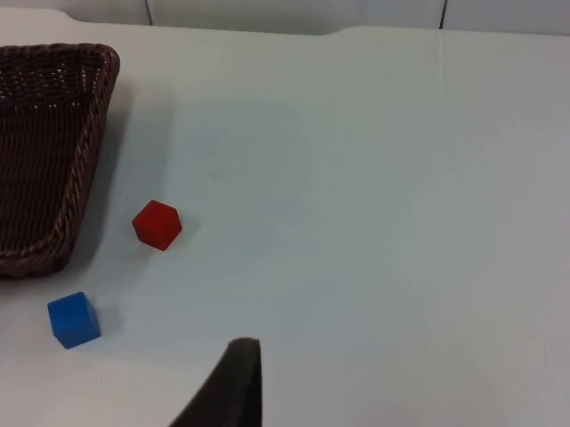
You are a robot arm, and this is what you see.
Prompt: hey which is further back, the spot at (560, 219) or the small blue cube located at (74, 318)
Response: The spot at (560, 219).

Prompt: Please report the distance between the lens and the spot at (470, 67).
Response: About 66.3 cm.

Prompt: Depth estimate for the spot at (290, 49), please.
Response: About 70.1 cm.

